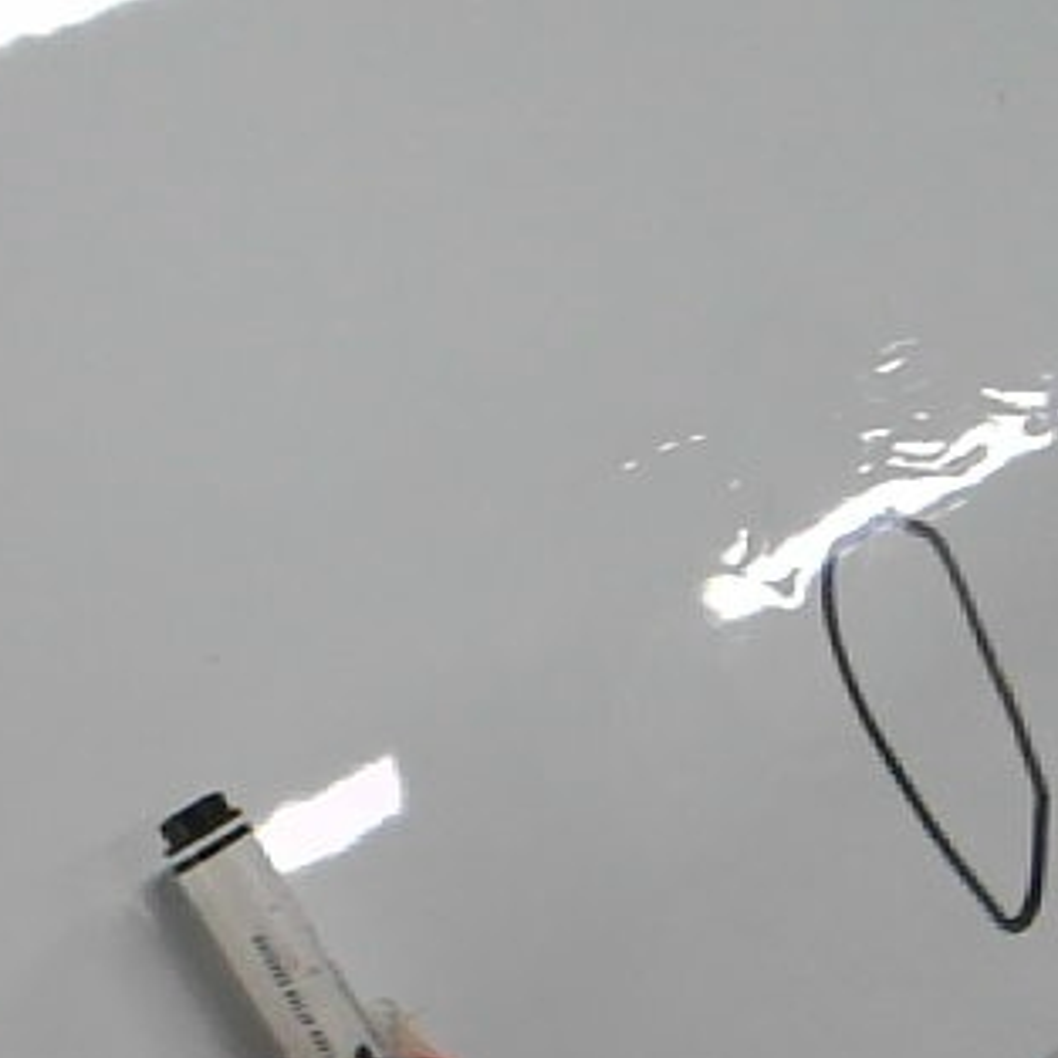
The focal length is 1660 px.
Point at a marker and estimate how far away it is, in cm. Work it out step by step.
Position in the image: (265, 934)
Edge pixels: (246, 987), (318, 944)
Size in the image = sqrt((318 - 246)^2 + (987 - 944)^2) = 84 px
Physical size: about 1.4 cm
Depth = focal length * physical size / size in the image = 1660 * 1.4 / 84 = 27.7 cm
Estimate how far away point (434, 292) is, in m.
0.32
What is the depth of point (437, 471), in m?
0.31
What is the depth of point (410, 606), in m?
0.31
